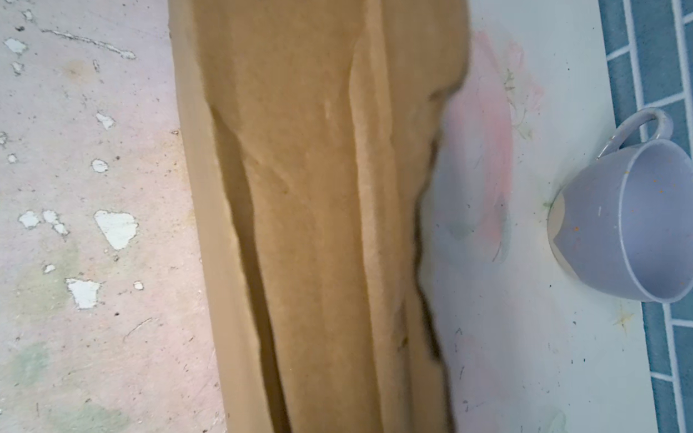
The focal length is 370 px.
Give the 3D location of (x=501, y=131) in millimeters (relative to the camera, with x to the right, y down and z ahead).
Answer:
(136, -67, 335)

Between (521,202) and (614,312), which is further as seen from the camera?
(614,312)

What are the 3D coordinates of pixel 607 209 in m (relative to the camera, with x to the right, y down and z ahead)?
(0.190, -0.004, 0.273)

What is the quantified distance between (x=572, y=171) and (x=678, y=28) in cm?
16.5

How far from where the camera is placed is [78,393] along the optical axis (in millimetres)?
190

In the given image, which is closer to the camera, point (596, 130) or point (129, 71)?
point (129, 71)

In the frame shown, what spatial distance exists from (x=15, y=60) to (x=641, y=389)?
1.877ft

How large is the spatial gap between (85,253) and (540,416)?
0.369 meters

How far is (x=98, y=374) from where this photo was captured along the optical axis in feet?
0.639

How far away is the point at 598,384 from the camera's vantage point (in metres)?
0.357

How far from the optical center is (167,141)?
8.77 inches

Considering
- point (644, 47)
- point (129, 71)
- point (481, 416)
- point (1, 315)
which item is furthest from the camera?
point (644, 47)

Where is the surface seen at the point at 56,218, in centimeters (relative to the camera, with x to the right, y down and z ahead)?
(-15.0, 0.2, 19.7)

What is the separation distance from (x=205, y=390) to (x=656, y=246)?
0.383 meters

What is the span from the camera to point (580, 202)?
0.298m

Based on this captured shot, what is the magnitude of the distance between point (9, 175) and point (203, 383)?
5.54 inches

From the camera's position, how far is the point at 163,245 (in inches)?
8.46

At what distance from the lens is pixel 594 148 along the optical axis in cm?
38.4

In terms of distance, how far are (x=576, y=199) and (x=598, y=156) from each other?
0.114 meters

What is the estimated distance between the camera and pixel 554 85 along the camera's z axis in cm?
36.8

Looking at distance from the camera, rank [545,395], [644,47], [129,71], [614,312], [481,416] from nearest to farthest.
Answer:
[129,71] < [481,416] < [545,395] < [614,312] < [644,47]

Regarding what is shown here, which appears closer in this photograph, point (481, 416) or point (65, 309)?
point (65, 309)

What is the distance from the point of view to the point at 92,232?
20.2cm
